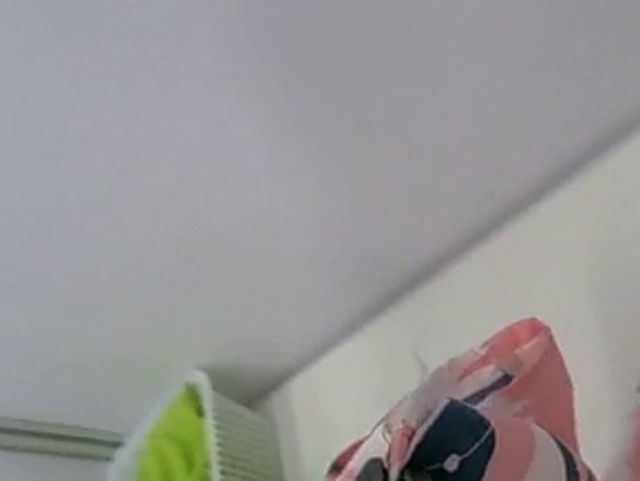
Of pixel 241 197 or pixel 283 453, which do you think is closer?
pixel 241 197

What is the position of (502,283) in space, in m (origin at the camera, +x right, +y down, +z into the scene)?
(0.163, 0.037, 0.749)

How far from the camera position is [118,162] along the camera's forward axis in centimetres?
62.0

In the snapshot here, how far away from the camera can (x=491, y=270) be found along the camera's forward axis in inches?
30.10

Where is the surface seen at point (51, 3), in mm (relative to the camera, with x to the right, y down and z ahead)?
(-146, -130, 501)

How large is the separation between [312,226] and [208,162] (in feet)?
0.390

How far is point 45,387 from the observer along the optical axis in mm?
904

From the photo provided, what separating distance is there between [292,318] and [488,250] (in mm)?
205

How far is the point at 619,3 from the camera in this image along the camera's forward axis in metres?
0.546

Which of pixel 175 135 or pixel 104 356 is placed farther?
pixel 104 356

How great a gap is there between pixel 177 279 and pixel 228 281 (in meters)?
0.045

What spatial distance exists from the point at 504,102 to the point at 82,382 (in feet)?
1.769

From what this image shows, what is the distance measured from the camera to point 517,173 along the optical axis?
686 mm

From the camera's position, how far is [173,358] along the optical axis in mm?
883

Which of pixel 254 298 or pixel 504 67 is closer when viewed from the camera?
pixel 504 67

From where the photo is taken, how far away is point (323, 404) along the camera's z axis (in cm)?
92.3

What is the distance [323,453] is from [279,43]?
0.498m

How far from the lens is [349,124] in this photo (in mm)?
613

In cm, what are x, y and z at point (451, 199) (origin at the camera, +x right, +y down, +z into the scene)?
(11.0, -3.5, 70.7)

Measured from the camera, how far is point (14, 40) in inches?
20.46

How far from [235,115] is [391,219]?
0.183 metres
